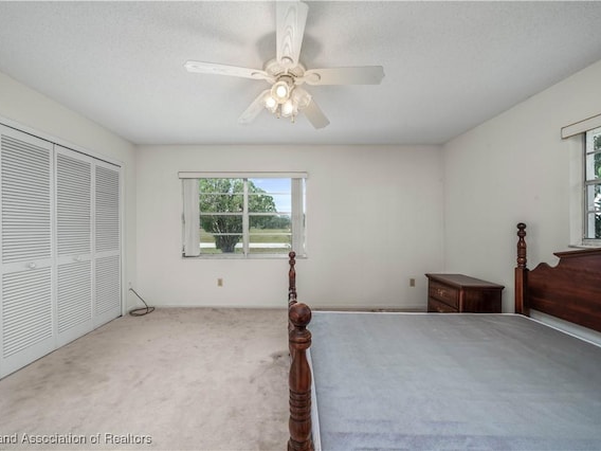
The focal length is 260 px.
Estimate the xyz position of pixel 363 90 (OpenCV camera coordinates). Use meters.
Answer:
(0.52, -1.12, 2.16)

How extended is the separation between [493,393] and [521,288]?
55.3 inches

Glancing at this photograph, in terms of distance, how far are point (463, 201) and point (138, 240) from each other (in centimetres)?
435

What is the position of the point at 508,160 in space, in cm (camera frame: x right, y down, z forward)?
(199, -62, 250)

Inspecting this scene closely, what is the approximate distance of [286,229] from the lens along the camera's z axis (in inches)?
146

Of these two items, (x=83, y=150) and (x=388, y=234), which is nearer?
(x=83, y=150)

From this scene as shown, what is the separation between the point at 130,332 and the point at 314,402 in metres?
2.61

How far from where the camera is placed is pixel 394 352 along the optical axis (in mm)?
1438

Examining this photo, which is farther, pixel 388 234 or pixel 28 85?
pixel 388 234

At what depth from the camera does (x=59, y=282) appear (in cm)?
244

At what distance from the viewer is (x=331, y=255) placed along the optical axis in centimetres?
365

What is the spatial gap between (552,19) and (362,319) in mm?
2099

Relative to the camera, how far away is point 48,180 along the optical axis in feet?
7.69

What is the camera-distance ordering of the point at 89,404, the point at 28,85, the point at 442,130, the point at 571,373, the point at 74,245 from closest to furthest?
the point at 571,373, the point at 89,404, the point at 28,85, the point at 74,245, the point at 442,130

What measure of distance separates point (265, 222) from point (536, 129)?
303 centimetres

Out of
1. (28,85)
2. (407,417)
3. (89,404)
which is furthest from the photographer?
(28,85)

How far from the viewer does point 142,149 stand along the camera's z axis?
3.61 meters

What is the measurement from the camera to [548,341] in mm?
1559

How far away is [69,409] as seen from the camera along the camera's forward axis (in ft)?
5.39

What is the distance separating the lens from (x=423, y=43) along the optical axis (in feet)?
5.23

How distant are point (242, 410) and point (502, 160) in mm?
3117

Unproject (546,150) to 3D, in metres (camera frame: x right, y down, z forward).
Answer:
(1.99, -0.60, 2.12)

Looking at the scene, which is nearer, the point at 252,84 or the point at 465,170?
the point at 252,84
